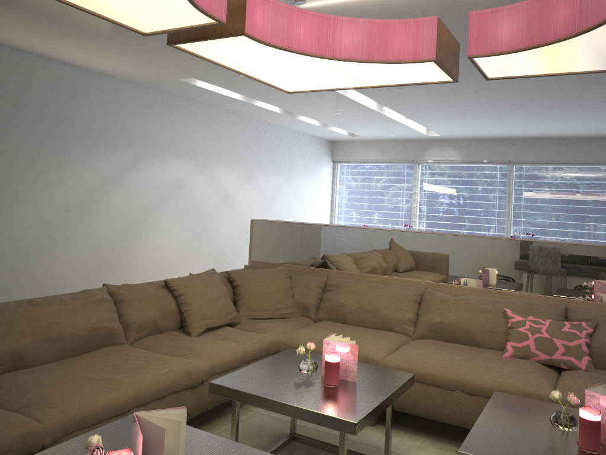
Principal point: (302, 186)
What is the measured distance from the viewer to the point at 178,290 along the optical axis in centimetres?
299

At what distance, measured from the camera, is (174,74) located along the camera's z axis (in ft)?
19.0

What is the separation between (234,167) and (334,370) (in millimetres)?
6229

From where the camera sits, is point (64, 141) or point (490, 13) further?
point (64, 141)

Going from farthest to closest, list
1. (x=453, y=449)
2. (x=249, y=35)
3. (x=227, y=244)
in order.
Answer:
(x=227, y=244) → (x=453, y=449) → (x=249, y=35)

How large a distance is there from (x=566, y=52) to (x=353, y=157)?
849 cm

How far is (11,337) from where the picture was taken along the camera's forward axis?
2.17 m

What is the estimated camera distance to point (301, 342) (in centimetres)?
297

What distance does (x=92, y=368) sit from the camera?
7.42 ft

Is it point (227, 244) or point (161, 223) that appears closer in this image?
point (161, 223)

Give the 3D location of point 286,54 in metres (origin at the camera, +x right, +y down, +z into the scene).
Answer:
(-0.08, -0.67, 2.65)

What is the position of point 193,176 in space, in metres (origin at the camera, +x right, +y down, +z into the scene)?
(-1.54, -0.14, 7.36)

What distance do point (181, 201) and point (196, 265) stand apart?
979 millimetres

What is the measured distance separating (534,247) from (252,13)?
2.14m

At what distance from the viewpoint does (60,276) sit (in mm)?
5580

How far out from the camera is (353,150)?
1088cm

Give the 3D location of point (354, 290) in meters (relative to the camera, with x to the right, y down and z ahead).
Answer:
(0.34, 0.68, 3.40)

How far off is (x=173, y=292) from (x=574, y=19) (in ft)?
7.91

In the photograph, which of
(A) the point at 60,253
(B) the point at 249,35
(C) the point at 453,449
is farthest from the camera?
(A) the point at 60,253

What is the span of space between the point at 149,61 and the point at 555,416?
185 inches

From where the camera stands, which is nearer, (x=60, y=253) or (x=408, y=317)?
(x=408, y=317)

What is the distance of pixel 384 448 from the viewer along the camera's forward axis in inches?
91.9

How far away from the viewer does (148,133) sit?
6.61 metres
